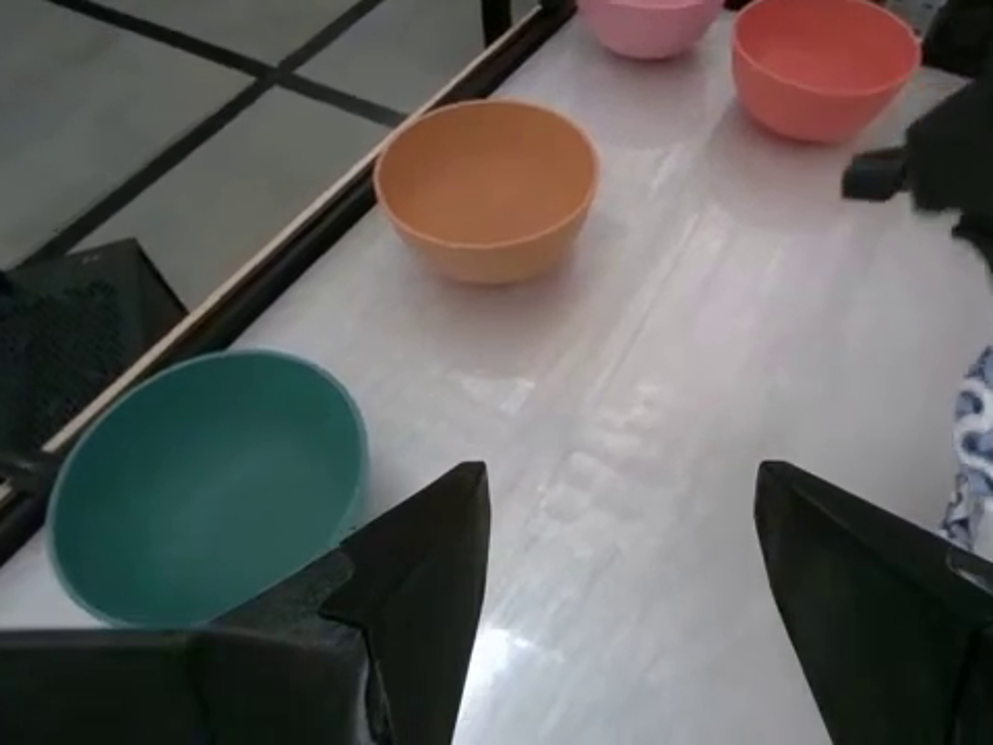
1. If you had to point to where the teal bowl at (212,477) isn't, would you point left or right of centre?
right
2. Is a right pan the correct fix for the teal bowl at (212,477) being off-centre?
no
